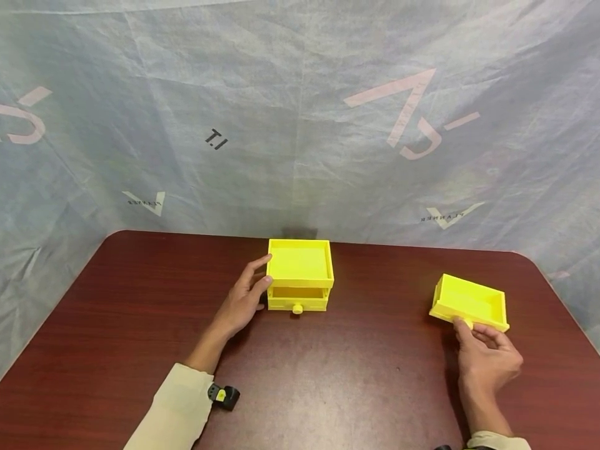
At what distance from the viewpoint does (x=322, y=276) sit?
49.8cm

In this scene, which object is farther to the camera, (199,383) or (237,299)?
(237,299)

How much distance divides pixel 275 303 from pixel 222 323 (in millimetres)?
136

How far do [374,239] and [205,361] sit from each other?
45.6cm

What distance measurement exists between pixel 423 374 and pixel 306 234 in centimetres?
36.0

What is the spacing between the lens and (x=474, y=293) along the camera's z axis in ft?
1.782

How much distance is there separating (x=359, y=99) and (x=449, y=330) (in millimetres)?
477

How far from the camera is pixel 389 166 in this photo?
0.494 m

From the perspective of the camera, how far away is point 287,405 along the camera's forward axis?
449 mm

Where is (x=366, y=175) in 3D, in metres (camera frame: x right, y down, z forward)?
(0.111, -0.093, 0.504)

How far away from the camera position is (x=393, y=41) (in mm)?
356

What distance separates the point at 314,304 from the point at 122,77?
49.6 centimetres

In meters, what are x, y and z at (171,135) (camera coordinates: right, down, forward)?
(-0.198, -0.154, 0.448)

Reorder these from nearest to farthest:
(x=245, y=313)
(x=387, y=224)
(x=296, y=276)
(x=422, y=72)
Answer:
(x=422, y=72)
(x=245, y=313)
(x=296, y=276)
(x=387, y=224)

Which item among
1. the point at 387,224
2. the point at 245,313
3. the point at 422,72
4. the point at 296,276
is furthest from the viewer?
the point at 387,224

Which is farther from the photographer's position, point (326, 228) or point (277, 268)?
point (326, 228)

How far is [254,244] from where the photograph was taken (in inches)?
27.86

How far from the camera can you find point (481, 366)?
1.412ft

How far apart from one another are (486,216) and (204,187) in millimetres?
573

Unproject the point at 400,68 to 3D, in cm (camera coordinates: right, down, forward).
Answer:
(12.6, -21.8, 37.8)

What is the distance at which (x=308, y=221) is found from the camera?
0.631 meters

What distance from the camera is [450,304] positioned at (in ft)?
1.732

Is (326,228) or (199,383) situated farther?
(326,228)
